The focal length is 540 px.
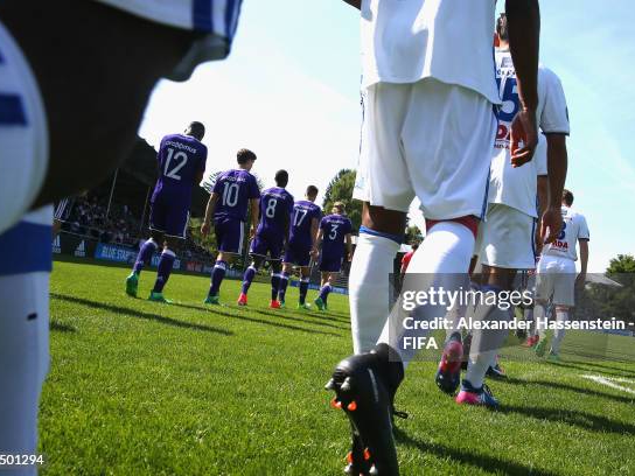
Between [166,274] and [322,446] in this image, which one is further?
[166,274]

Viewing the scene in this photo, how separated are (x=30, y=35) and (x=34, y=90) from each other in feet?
0.19

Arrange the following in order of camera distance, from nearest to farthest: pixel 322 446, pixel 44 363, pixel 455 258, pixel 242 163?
pixel 44 363
pixel 455 258
pixel 322 446
pixel 242 163

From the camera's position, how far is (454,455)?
213 cm

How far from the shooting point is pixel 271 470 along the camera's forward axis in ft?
5.62

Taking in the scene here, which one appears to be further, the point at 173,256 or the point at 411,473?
the point at 173,256

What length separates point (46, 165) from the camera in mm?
605

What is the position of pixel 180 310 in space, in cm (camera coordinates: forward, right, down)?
(642, -161, 86)

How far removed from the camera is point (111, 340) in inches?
145

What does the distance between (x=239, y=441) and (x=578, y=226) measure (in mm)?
8384

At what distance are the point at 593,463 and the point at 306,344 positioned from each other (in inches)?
119

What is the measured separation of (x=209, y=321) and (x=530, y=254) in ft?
11.1

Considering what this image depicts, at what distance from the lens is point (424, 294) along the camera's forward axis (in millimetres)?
1629

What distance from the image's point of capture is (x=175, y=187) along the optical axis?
7.44 m

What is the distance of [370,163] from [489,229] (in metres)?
2.18

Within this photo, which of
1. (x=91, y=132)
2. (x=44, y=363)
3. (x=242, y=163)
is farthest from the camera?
(x=242, y=163)

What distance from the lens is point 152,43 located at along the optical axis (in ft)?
2.13

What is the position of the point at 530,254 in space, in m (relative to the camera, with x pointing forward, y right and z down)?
(3.88, 1.53, 0.12)

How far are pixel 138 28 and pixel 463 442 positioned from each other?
86.8 inches

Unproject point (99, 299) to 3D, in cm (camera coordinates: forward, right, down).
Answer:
(633, -252, 71)

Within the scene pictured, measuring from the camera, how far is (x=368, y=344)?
1.97 metres

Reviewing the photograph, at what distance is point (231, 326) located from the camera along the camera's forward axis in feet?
18.7

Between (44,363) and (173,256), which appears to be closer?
(44,363)
